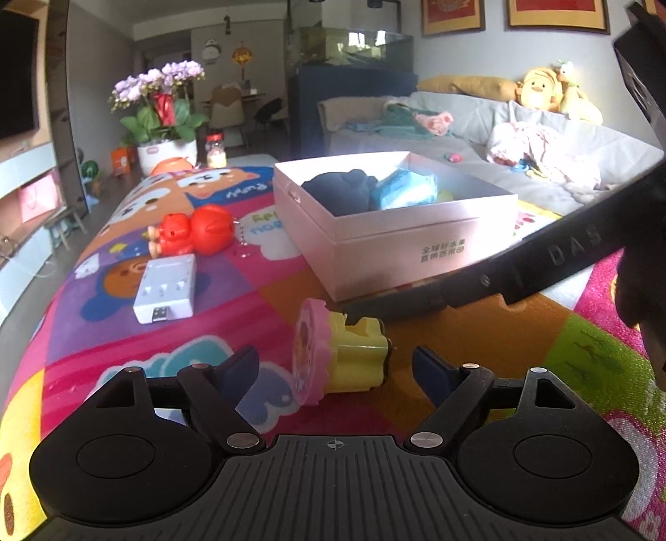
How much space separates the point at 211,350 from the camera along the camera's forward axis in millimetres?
192

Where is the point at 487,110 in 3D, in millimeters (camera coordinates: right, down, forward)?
(825, -879, 1341)

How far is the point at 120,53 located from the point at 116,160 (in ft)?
5.657

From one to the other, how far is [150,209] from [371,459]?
0.445 m

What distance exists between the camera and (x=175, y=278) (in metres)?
0.233

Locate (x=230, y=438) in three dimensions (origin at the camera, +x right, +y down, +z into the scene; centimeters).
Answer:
(-2.3, 3.7, 6.0)

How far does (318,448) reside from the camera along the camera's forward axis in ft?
0.187

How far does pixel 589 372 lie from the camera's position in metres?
0.155

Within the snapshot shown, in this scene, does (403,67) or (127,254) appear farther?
(403,67)

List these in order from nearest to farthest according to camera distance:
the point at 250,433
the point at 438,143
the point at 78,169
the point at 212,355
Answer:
1. the point at 250,433
2. the point at 212,355
3. the point at 438,143
4. the point at 78,169

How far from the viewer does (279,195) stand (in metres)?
0.338

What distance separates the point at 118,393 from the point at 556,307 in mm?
299

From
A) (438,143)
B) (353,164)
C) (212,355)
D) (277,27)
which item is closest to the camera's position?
(212,355)

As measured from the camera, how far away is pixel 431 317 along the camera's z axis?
0.218 metres

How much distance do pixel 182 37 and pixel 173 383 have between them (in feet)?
18.508

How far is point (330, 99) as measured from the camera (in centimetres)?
184.8

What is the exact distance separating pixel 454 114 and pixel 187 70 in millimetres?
1465

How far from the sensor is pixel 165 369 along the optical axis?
0.567ft

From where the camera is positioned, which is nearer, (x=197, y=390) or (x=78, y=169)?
(x=197, y=390)

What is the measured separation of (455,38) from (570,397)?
2.351 m

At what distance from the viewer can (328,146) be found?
1961 millimetres

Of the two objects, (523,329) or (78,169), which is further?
(78,169)

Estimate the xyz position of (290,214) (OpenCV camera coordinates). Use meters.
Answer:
(-0.042, -0.061, 0.305)
